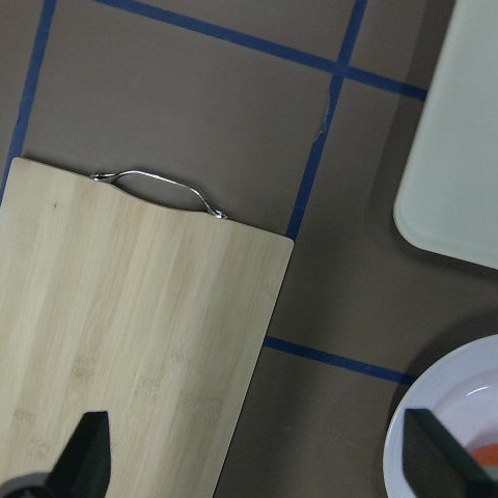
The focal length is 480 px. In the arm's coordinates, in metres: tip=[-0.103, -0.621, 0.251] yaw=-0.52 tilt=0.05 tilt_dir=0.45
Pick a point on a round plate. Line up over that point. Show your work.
Round plate: at (485, 389)
Where the gripper would land: (222, 297)
Error right in the picture ≈ 0.228 m
Error up in the picture ≈ -0.087 m
Picture right, in the arm's axes = (cos(yaw), sin(yaw)) = (cos(-0.52), sin(-0.52)) = (0.868, -0.497)
Picture up, in the arm's axes = (-sin(yaw), cos(yaw)) = (0.497, 0.868)
Move = error right · picture right + error up · picture up = 0.228 · (0.868, -0.497) + (-0.087) · (0.497, 0.868) = (0.155, -0.189) m
Target = tip + move = (-0.103, -0.621) + (0.155, -0.189) = (0.052, -0.810) m
Distance to move = √(0.155² + (-0.189)²) = 0.244 m
Lined up already (within 0.02 m)? 0.244 ≥ 0.02, so no
